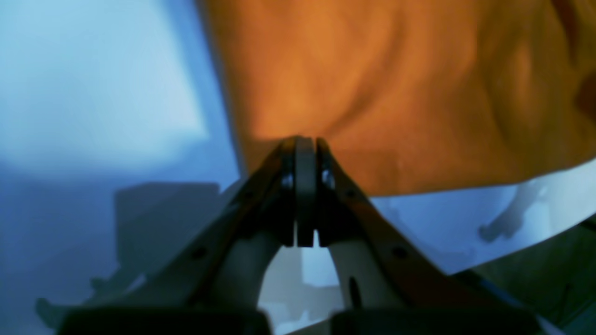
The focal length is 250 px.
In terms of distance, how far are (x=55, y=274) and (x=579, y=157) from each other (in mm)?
322

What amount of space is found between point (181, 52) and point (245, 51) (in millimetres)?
27

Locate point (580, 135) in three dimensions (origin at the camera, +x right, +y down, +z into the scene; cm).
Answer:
(18.7, -2.3, 16.7)

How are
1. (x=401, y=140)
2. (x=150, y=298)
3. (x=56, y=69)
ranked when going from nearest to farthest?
1. (x=150, y=298)
2. (x=56, y=69)
3. (x=401, y=140)

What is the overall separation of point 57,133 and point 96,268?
68 millimetres

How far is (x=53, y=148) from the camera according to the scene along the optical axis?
110mm

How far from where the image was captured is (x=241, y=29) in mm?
112

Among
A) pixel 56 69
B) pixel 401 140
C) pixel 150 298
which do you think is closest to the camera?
pixel 150 298

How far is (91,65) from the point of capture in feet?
0.344

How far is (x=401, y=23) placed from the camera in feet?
0.417

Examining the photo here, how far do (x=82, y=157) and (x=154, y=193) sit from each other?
3.4 centimetres

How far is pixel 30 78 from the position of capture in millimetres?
102

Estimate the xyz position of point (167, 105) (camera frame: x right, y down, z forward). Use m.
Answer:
(-0.061, -0.029, 0.114)

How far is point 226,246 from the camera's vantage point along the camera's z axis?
2.53 inches

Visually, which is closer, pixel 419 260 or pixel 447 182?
pixel 419 260

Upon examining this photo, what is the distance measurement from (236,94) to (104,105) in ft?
0.185

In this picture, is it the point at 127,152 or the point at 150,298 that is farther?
the point at 127,152

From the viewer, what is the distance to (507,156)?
0.158 meters

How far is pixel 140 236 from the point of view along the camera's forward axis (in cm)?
12.6

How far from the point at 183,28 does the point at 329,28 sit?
0.215 ft

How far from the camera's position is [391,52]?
12.9 centimetres

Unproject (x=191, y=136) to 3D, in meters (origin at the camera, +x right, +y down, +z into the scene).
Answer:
(-0.053, -0.016, 0.120)

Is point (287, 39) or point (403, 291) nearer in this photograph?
point (403, 291)
